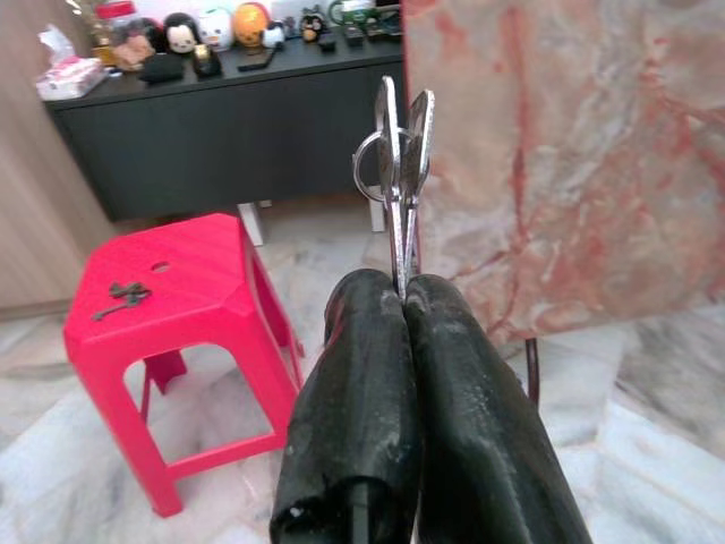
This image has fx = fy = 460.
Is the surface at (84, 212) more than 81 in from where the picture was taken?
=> no
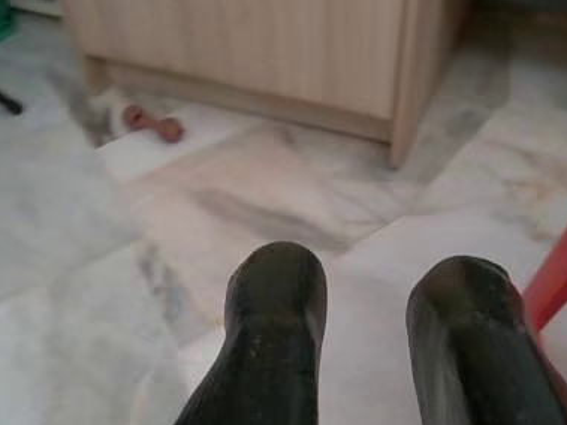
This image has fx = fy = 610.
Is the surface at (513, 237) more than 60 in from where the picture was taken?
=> no
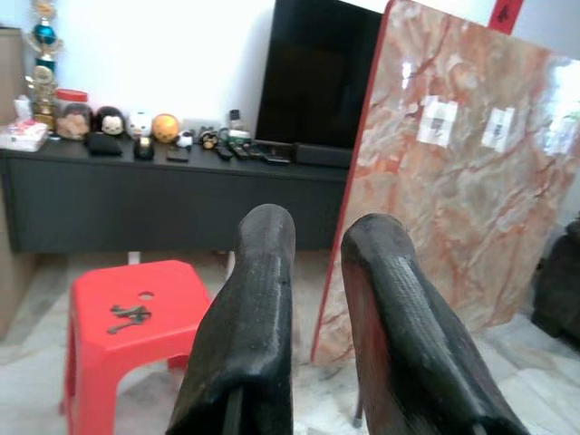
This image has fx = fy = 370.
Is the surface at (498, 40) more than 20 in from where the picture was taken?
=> yes
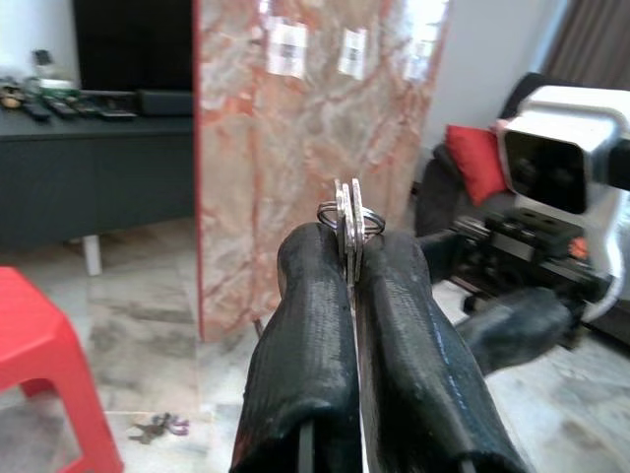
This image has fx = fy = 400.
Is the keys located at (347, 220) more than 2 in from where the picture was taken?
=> yes
